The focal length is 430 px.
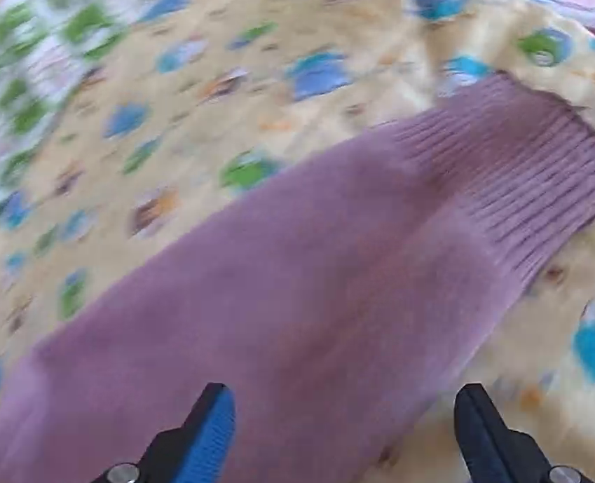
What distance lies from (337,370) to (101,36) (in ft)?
1.03

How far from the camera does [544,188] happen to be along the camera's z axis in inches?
5.24

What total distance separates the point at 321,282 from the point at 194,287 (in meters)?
0.06

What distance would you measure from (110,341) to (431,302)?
14.4cm

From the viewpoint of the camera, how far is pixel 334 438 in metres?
0.13

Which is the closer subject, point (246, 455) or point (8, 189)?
point (246, 455)

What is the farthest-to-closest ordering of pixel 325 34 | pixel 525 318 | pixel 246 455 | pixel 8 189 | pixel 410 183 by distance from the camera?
pixel 8 189 > pixel 325 34 > pixel 410 183 > pixel 246 455 > pixel 525 318

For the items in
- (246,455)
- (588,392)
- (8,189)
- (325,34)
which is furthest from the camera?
(8,189)

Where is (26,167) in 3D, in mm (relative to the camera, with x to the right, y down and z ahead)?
(-226, -66, 305)

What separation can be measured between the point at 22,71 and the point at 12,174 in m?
0.09

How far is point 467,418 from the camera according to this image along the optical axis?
0.09 meters

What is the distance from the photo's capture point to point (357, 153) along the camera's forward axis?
18.3cm

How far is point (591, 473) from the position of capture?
3.34 inches

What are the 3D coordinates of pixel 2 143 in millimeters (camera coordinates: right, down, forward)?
(-244, -85, 290)

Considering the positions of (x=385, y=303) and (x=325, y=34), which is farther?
(x=325, y=34)

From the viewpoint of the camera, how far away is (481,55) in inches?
7.51

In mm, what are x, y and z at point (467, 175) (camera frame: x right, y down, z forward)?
(62, -25, 151)

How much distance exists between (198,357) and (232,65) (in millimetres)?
180

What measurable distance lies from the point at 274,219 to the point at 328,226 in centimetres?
2.5

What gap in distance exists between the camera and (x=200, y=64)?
27.2 cm

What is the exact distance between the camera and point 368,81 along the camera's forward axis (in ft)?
0.68

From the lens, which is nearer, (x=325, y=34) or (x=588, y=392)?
(x=588, y=392)

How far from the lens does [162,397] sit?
16.9cm
